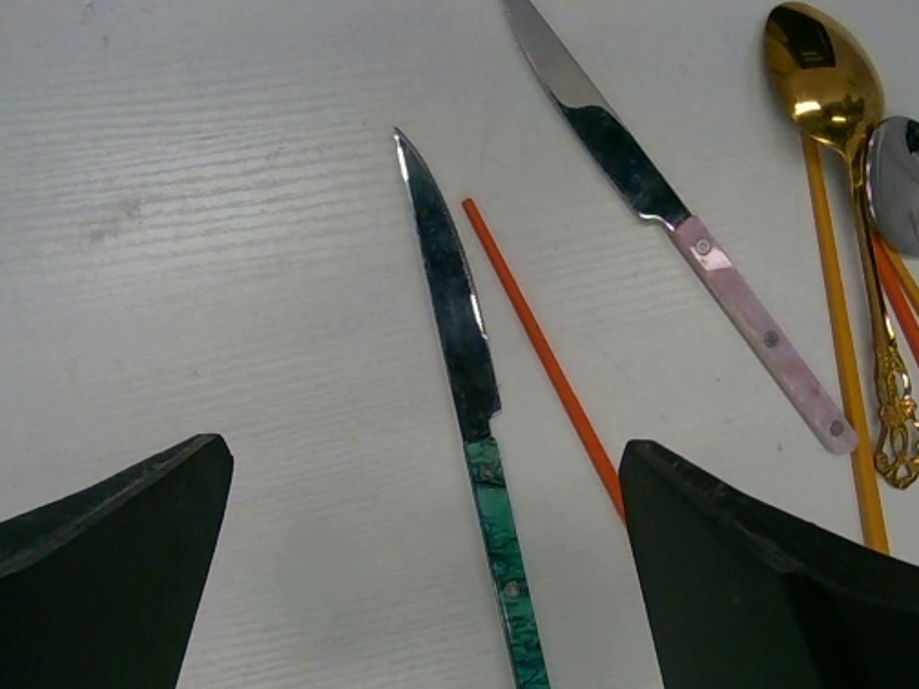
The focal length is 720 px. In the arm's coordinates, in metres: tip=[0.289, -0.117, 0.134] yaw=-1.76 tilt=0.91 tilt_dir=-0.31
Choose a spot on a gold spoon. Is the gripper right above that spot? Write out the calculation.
Gold spoon: pixel (823, 61)
Spot straight below the gripper: (389, 423)
Offset right in the picture ≈ 0.166 m
Offset up in the picture ≈ 0.141 m
Picture right, in the arm's axes = (cos(yaw), sin(yaw)) = (cos(-1.76), sin(-1.76)) = (-0.188, -0.982)
Picture up, in the arm's axes = (-sin(yaw), cos(yaw)) = (0.982, -0.188)
Move = offset right · picture right + offset up · picture up = 0.166 · (-0.188, -0.982) + 0.141 · (0.982, -0.188) = (0.107, -0.190) m
New position = tip + move = (0.289, -0.117) + (0.107, -0.190) = (0.396, -0.307) m
Distance to move = √(0.107² + (-0.190)²) = 0.218 m
Lined up (within 0.02 m)? 0.218 ≥ 0.02, so no
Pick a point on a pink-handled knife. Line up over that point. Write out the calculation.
Pink-handled knife: pixel (695, 234)
Spot straight below the gripper: (389, 423)
Offset right in the picture ≈ 0.118 m
Offset up in the picture ≈ 0.074 m
Picture right, in the arm's axes = (cos(yaw), sin(yaw)) = (cos(-1.76), sin(-1.76)) = (-0.188, -0.982)
Picture up, in the arm's axes = (-sin(yaw), cos(yaw)) = (0.982, -0.188)
Move = offset right · picture right + offset up · picture up = 0.118 · (-0.188, -0.982) + 0.074 · (0.982, -0.188) = (0.050, -0.130) m
New position = tip + move = (0.289, -0.117) + (0.050, -0.130) = (0.339, -0.247) m
Distance to move = √(0.050² + (-0.130)²) = 0.139 m
Already lined up (within 0.02 m)? 0.139 ≥ 0.02, so no
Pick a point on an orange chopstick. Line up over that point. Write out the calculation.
Orange chopstick: pixel (540, 352)
Spot straight below the gripper: (389, 423)
Offset right in the picture ≈ 0.057 m
Offset up in the picture ≈ 0.027 m
Picture right, in the arm's axes = (cos(yaw), sin(yaw)) = (cos(-1.76), sin(-1.76)) = (-0.188, -0.982)
Picture up, in the arm's axes = (-sin(yaw), cos(yaw)) = (0.982, -0.188)
Move = offset right · picture right + offset up · picture up = 0.057 · (-0.188, -0.982) + 0.027 · (0.982, -0.188) = (0.016, -0.061) m
New position = tip + move = (0.289, -0.117) + (0.016, -0.061) = (0.305, -0.178) m
Distance to move = √(0.016² + (-0.061)²) = 0.063 m
Already lined up (within 0.02 m)? 0.063 ≥ 0.02, so no
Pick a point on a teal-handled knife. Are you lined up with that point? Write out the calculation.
Teal-handled knife: pixel (485, 473)
Spot straight below the gripper: (389, 423)
Offset right in the picture ≈ 0.036 m
Offset up in the picture ≈ -0.019 m
Picture right, in the arm's axes = (cos(yaw), sin(yaw)) = (cos(-1.76), sin(-1.76)) = (-0.188, -0.982)
Picture up, in the arm's axes = (-sin(yaw), cos(yaw)) = (0.982, -0.188)
Move = offset right · picture right + offset up · picture up = 0.036 · (-0.188, -0.982) + (-0.019) · (0.982, -0.188) = (-0.025, -0.032) m
New position = tip + move = (0.289, -0.117) + (-0.025, -0.032) = (0.264, -0.149) m
Distance to move = √((-0.025)² + (-0.032)²) = 0.041 m
Lined up (within 0.02 m)? 0.041 ≥ 0.02, so no
